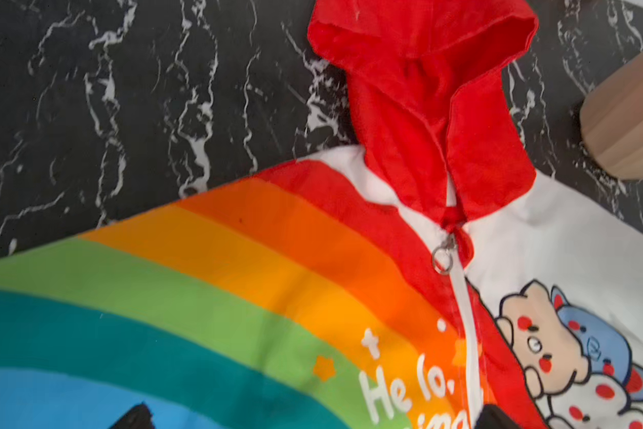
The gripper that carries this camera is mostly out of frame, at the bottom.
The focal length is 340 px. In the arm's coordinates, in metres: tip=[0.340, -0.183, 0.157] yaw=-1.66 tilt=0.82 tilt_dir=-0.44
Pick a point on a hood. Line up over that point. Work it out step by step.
Hood: pixel (421, 21)
Where the gripper would land: (246, 377)
Offset right in the picture ≈ 0.131 m
Offset up in the picture ≈ 0.270 m
Picture right, in the arm's axes = (cos(yaw), sin(yaw)) = (cos(-1.66), sin(-1.66)) = (-0.089, -0.996)
Picture up, in the arm's axes = (-sin(yaw), cos(yaw)) = (0.996, -0.089)
Move = offset right * picture right + offset up * picture up = 0.131 * (-0.089, -0.996) + 0.270 * (0.996, -0.089) = (0.257, -0.155) m
Goal = tip + move = (0.340, -0.183) + (0.257, -0.155) = (0.597, -0.338) m
Length of the move = sqrt(0.257^2 + (-0.155)^2) = 0.300 m
Lined up before the move (within 0.02 m)? 0.300 >= 0.02, so no
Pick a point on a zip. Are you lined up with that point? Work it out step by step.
Zip: pixel (446, 258)
Where the gripper would land: (246, 377)
Offset right in the picture ≈ 0.156 m
Offset up in the picture ≈ 0.080 m
Picture right, in the arm's axes = (cos(yaw), sin(yaw)) = (cos(-1.66), sin(-1.66)) = (-0.089, -0.996)
Picture up, in the arm's axes = (-sin(yaw), cos(yaw)) = (0.996, -0.089)
Move = offset right * picture right + offset up * picture up = 0.156 * (-0.089, -0.996) + 0.080 * (0.996, -0.089) = (0.066, -0.162) m
Goal = tip + move = (0.340, -0.183) + (0.066, -0.162) = (0.406, -0.345) m
Length of the move = sqrt(0.066^2 + (-0.162)^2) = 0.175 m
Lined up (within 0.02 m)? 0.175 >= 0.02, so no
